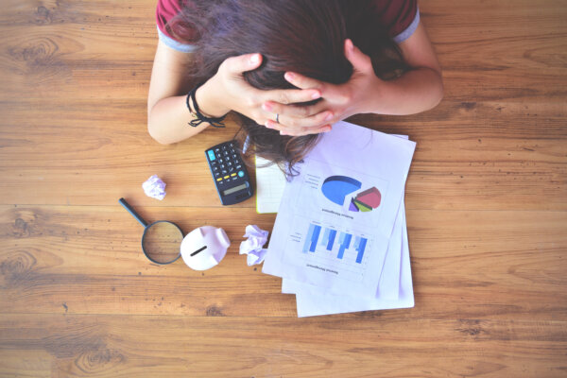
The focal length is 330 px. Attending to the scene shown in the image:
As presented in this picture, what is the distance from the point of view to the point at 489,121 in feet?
2.46

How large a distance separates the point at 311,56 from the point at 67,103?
0.64m

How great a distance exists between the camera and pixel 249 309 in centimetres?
71

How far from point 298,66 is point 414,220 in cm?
48

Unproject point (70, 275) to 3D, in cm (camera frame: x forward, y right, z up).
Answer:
(73, -47, -19)

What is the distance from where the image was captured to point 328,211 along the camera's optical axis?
72cm

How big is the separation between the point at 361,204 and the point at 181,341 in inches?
19.0

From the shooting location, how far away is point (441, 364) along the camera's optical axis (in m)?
0.71

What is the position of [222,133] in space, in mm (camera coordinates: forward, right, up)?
(744, -136, 123)

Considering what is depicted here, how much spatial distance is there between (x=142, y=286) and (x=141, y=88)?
445 mm

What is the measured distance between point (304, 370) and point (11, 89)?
918 millimetres

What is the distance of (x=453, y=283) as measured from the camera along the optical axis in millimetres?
725

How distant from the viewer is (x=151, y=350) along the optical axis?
710mm

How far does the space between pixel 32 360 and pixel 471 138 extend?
1.08 m

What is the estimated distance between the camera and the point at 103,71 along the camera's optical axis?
2.53 feet

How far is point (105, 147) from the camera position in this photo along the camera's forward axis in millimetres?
752

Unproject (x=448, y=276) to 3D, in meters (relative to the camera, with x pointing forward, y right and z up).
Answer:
(0.72, 0.36, -0.19)

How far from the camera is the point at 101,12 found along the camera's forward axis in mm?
783
